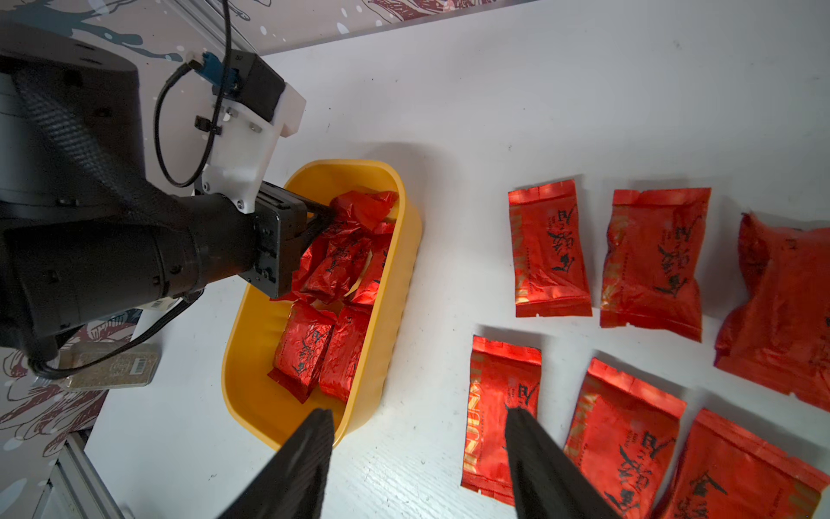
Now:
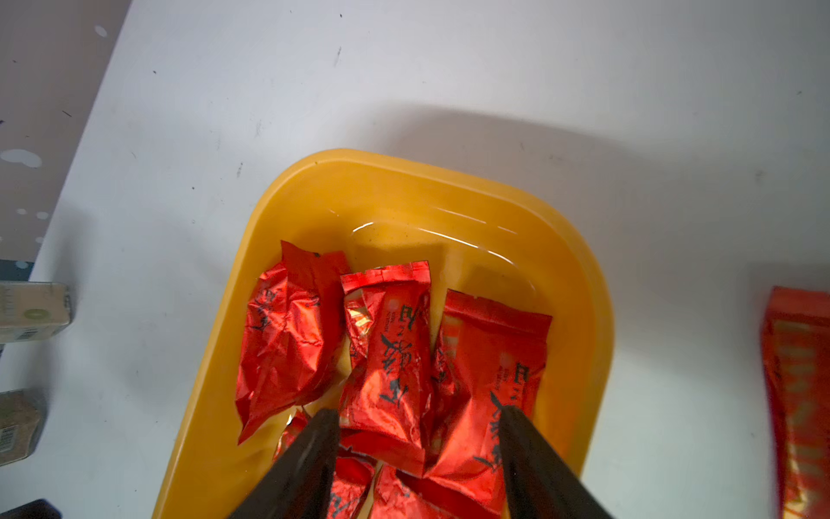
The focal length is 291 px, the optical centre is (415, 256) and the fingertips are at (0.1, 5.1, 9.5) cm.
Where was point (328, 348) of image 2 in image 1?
[319, 251]
